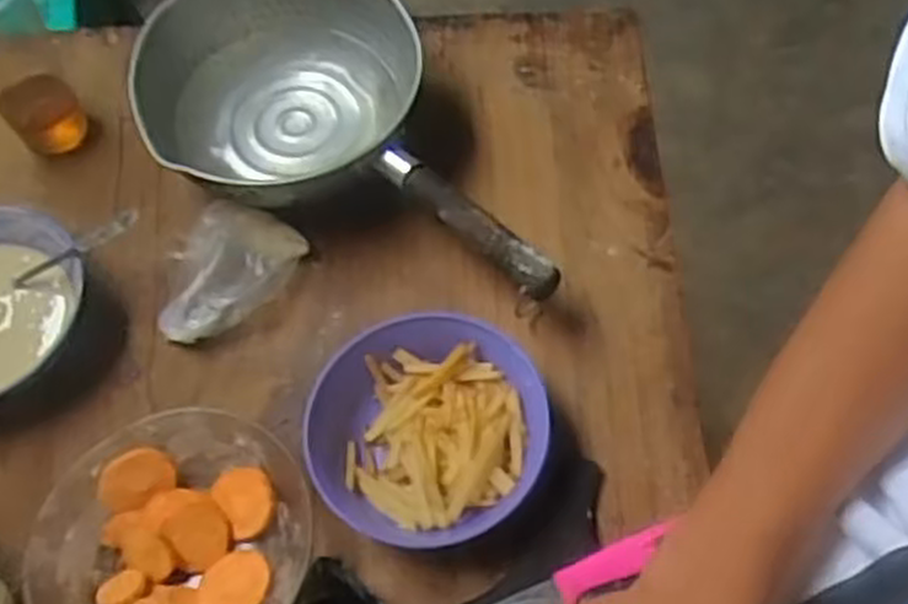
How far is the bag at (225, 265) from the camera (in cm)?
66.5
